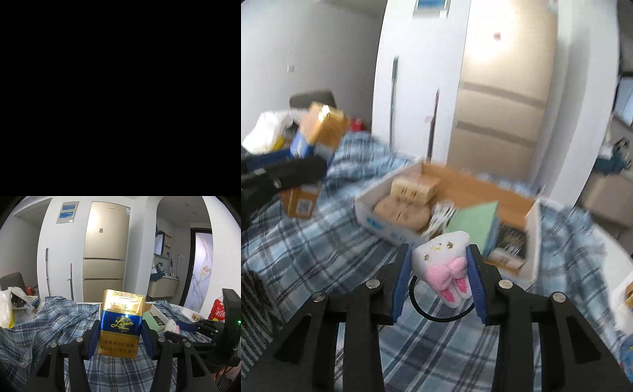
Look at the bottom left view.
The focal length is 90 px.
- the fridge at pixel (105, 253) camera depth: 100 cm.
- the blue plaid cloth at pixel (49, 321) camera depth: 24 cm.
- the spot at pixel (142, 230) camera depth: 111 cm.
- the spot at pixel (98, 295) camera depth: 117 cm.
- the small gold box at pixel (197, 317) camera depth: 37 cm.
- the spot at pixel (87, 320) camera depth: 32 cm.
